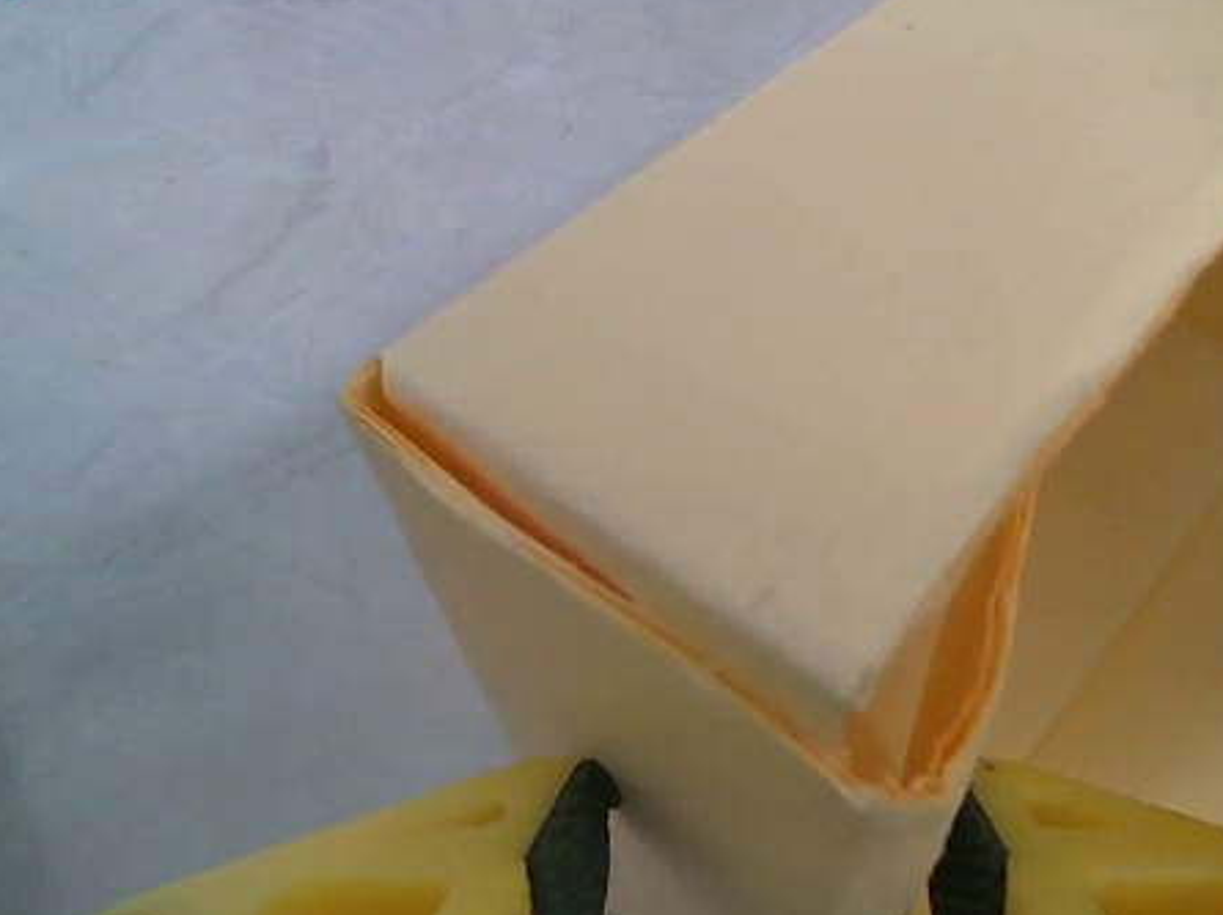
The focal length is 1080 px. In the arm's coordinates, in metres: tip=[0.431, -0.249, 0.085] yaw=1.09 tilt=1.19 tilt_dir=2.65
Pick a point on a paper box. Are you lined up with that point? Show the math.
Paper box: pixel (831, 377)
Going straight down, the gripper lands at: (768, 815)
Offset right in the image ≈ 0.003 m
Offset up in the image ≈ 0.007 m
Image right, in the arm's axes = (cos(yaw), sin(yaw)) = (cos(1.09), sin(1.09)) = (0.462, 0.887)
Image up, in the arm's axes = (-sin(yaw), cos(yaw)) = (-0.887, 0.462)
Move = offset right × image right + offset up × image up = 0.003 × (0.462, 0.887) + 0.007 × (-0.887, 0.462) = (-0.005, 0.006) m
Goal = tip + move = (0.431, -0.249) + (-0.005, 0.006) = (0.426, -0.243) m
Length of the move = √((-0.005)² + 0.006²) = 0.008 m
Lined up (within 0.02 m)? 0.008 < 0.02, so yes
